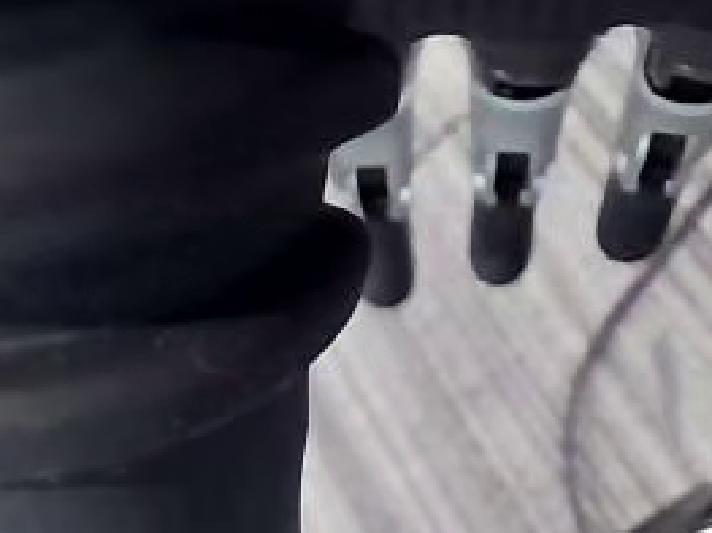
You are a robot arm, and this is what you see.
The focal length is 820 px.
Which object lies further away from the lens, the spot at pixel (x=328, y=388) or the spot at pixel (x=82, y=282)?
the spot at pixel (x=328, y=388)
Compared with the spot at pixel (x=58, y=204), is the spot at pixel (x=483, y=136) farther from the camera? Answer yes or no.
yes
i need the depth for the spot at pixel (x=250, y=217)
5.7 centimeters
